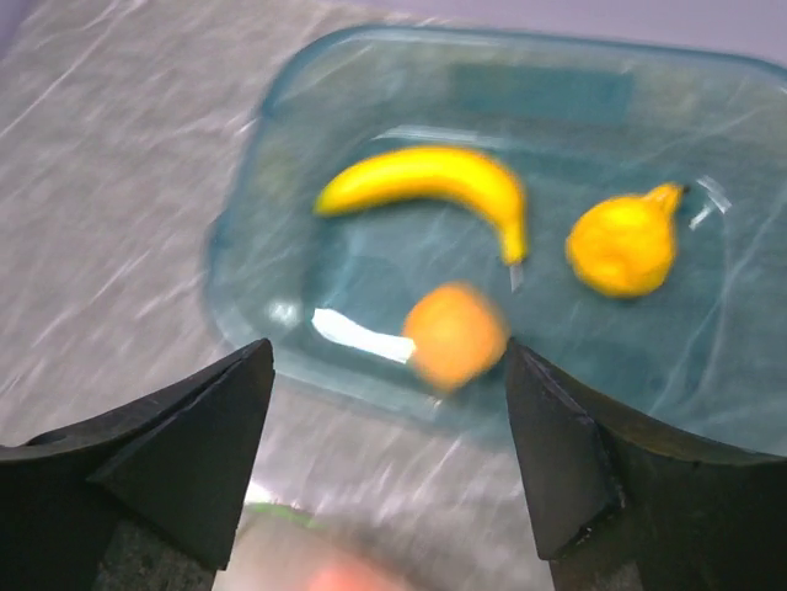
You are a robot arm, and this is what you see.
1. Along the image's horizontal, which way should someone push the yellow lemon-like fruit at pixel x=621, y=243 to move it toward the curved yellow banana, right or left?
left
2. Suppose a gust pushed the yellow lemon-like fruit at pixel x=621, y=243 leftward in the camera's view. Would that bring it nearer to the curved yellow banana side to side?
yes
